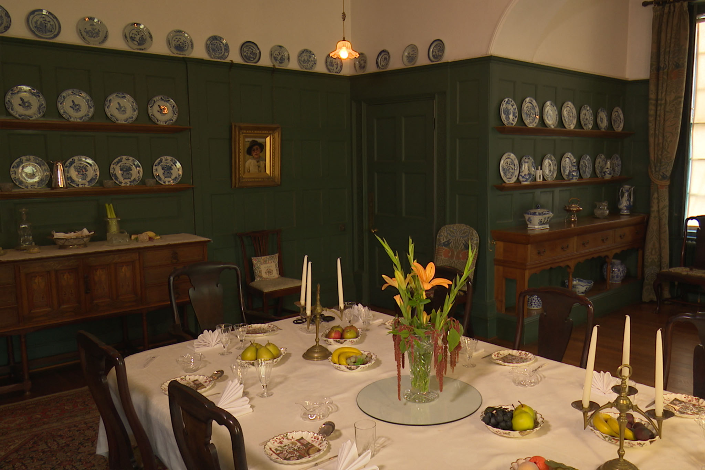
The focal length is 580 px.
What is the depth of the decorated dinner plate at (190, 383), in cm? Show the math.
Edge pixels: (160, 386), (215, 383)
Actual size ~ 22.4 cm
Size in pixels = sqrt((215 - 160)**2 + (386 - 383)**2) = 55 px
Depth = focal length * actual size / size in pixels = 580 * 22.4 / 55 = 236.2 cm
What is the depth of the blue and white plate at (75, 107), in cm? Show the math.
Edge pixels: (56, 105), (94, 105)
Actual size ~ 29.7 cm
Size in pixels = 94 - 56 = 38 px
Depth = focal length * actual size / size in pixels = 580 * 29.7 / 38 = 453.3 cm
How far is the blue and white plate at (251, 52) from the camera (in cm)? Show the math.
Edge pixels: (250, 41), (250, 63)
Actual size ~ 21.5 cm
Size in pixels = 63 - 41 = 22 px
Depth = focal length * actual size / size in pixels = 580 * 21.5 / 22 = 566.8 cm
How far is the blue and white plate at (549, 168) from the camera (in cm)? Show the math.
Edge pixels: (548, 153), (550, 180)
Actual size ~ 27.6 cm
Size in pixels = sqrt((550 - 548)**2 + (180 - 153)**2) = 27 px
Depth = focal length * actual size / size in pixels = 580 * 27.6 / 27 = 592.9 cm
